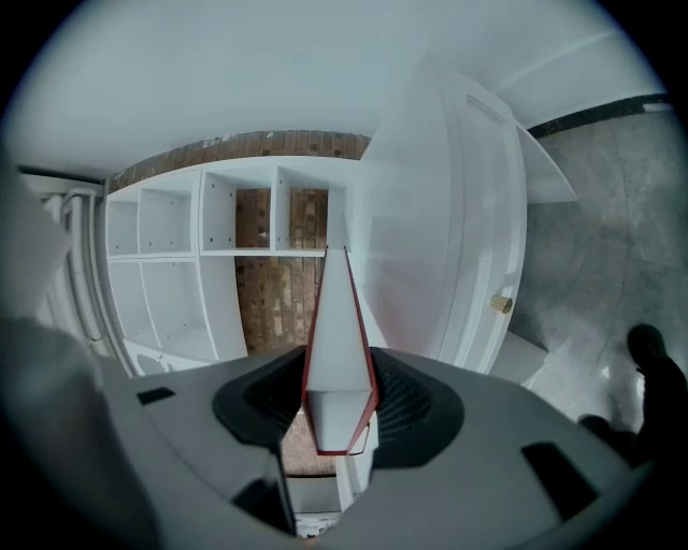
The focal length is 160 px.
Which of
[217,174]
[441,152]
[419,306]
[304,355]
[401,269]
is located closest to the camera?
[304,355]

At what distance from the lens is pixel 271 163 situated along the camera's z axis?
0.408 meters

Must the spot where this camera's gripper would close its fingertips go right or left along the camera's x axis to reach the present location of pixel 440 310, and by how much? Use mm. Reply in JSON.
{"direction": "right", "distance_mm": 104}

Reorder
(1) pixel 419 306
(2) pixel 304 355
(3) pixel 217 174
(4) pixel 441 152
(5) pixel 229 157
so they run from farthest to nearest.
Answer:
(5) pixel 229 157, (3) pixel 217 174, (1) pixel 419 306, (4) pixel 441 152, (2) pixel 304 355

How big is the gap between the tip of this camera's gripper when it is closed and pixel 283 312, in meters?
0.777

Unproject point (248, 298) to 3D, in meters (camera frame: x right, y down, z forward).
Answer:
(-0.471, 0.144, 0.772)

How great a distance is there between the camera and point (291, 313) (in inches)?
32.10

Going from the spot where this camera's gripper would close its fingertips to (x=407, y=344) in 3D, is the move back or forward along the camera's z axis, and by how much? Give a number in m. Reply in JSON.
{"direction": "forward", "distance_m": 0.084}

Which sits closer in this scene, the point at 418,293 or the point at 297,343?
the point at 418,293

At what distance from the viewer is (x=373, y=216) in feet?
1.088

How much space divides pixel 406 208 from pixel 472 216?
8.8 cm

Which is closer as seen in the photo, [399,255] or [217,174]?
[399,255]

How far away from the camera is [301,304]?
813 mm

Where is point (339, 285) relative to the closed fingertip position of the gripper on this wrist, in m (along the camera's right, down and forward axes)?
(0.006, -0.040, 0.033)

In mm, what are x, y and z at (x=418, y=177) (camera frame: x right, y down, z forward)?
(93, -110, 168)

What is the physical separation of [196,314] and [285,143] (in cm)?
98.1

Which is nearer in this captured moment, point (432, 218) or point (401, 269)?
point (432, 218)

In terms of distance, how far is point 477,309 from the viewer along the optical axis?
5.92 inches

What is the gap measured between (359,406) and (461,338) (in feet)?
0.501

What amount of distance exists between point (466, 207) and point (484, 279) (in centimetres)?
8.2

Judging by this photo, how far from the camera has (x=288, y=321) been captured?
0.822 meters

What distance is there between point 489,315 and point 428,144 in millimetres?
213

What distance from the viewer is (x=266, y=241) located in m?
0.733

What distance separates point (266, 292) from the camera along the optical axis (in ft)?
2.556

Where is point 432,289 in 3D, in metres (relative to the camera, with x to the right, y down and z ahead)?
(0.094, 0.020, 0.152)

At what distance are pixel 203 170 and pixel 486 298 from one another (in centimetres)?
73.5

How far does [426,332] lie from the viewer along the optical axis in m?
0.157
